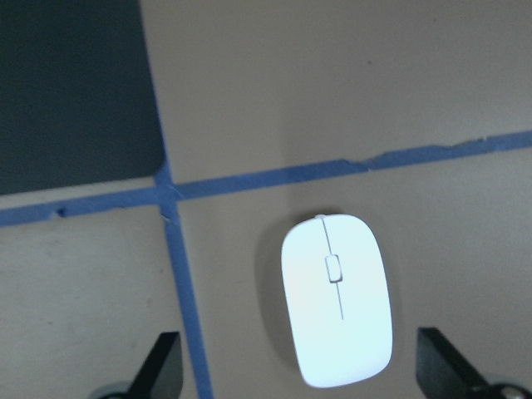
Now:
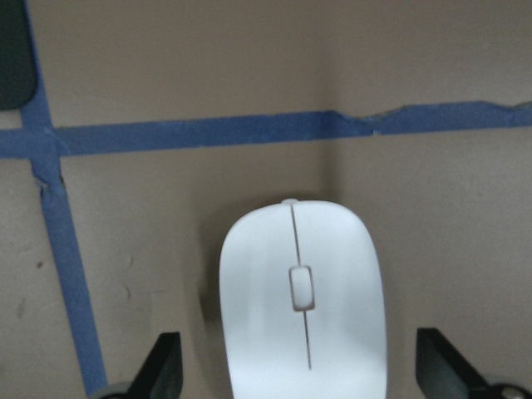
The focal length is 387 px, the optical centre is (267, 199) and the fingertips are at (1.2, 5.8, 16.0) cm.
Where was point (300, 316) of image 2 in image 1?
[334, 285]
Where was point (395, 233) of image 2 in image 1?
[388, 230]
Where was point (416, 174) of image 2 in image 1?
[397, 193]
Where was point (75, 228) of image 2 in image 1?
[185, 245]
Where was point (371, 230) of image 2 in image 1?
[373, 230]
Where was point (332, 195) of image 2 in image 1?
[346, 211]
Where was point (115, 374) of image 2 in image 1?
[210, 343]
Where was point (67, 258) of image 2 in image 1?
[180, 265]
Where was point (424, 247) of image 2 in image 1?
[408, 238]
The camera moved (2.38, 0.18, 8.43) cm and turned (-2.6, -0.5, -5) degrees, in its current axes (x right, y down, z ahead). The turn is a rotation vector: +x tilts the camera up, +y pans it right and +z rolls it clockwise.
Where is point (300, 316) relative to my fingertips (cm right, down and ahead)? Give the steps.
Match in image 1: (334, 285)
Lens distortion: small
Without the rotation = (334, 285) rotated by (2.6, 0.5, 5) degrees = (330, 272)
Disparity in y = 272 − 316 = -44 px
Pixels from centre = 272 − 199 = 73 px
Depth = (focal length × move down − pixels from centre × move ahead) / disparity = (387 × 0.18 − 73 × 8.43) / (-44) = (69.66 − 615.39) / (-44) = -545.73 / (-44) = 12.4 cm
Right of the camera = (x − centre x) × depth / focal length = (300 − 267) × 12.4 / 387 = 1.1 cm
Down from the camera = (y − centre y) × depth / focal length = (316 − 199) × 12.4 / 387 = 3.7 cm
From the fingertips = (right, down, depth) − fingertips = (1.1, 3.7, 12.4) − (1.2, 5.8, 16.0) = (-0.1, -2.1, -3.6) cm
Would closing now pinch that exact spot? no
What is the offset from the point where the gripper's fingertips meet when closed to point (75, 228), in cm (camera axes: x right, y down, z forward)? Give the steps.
Match in image 1: (185, 245)
Lens distortion: small
Without the rotation = (185, 245) rotated by (2.6, 0.5, 5) degrees = (186, 220)
Disparity in x = 186 − 75 = 111 px
Pixels from centre = 186 − 267 = -81 px
Depth = (focal length × move right − pixels from centre × move ahead) / disparity = (387 × 2.38 − (-81) × 8.43) / 111 = (921.06 − (-682.83)) / 111 = 1603.89 / 111 = 14.4 cm
Right of the camera = (x − centre x) × depth / focal length = (75 − 267) × 14.4 / 387 = -7.1 cm
Down from the camera = (y − centre y) × depth / focal length = (228 − 199) × 14.4 / 387 = 1.1 cm
From the fingertips = (right, down, depth) − fingertips = (-7.1, 1.1, 14.4) − (1.2, 5.8, 16.0) = (-8.3, -4.7, -1.6) cm
Would closing now pinch that exact spot? no
